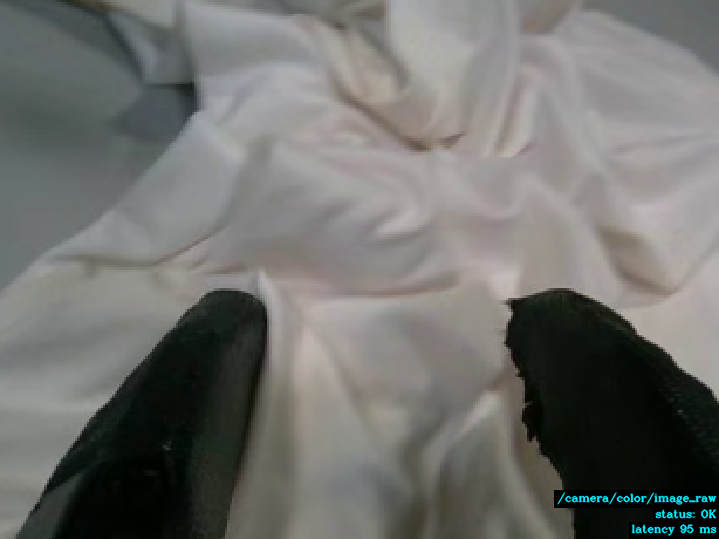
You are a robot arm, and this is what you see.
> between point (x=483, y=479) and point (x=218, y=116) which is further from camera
point (x=218, y=116)
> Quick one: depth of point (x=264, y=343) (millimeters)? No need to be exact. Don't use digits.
ninety-three millimetres
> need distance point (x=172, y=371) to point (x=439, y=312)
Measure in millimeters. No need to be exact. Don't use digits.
fifty-nine millimetres
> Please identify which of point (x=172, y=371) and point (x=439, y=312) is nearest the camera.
point (x=172, y=371)
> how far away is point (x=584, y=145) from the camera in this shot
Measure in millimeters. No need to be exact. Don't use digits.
one hundred seventy millimetres
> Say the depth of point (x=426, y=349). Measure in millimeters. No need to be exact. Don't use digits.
one hundred nine millimetres
